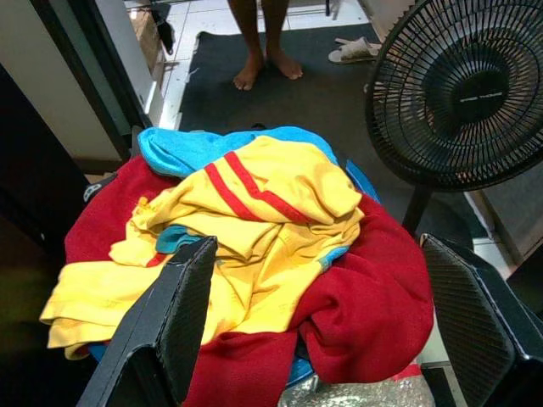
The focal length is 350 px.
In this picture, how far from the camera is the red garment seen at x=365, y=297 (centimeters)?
Roughly 25.5 cm from the viewpoint.
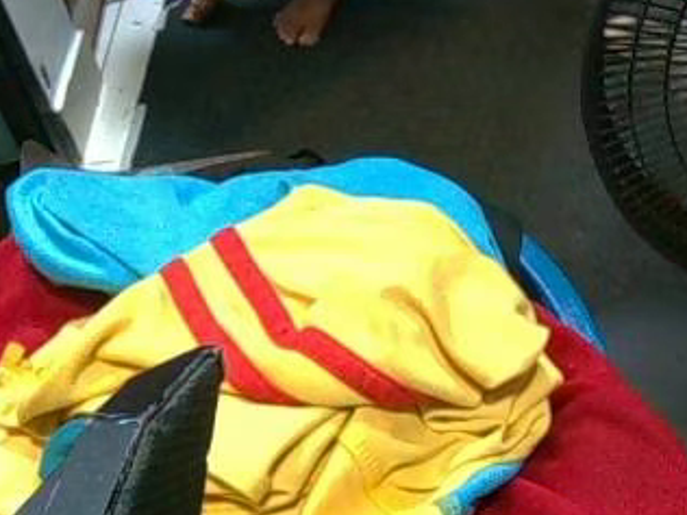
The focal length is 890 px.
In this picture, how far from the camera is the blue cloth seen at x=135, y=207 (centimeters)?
Roughly 39.0 cm from the viewpoint.
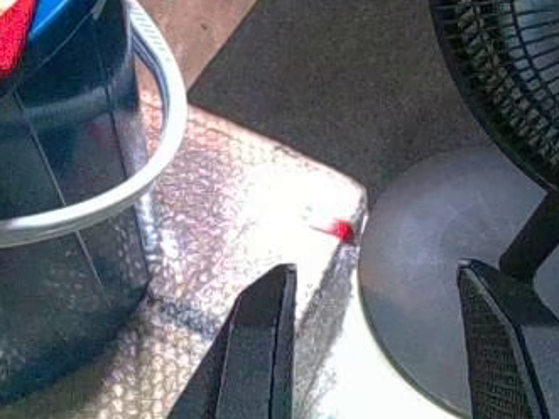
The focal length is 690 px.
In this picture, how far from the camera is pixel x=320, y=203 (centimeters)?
Roughly 52.2 cm from the viewpoint.
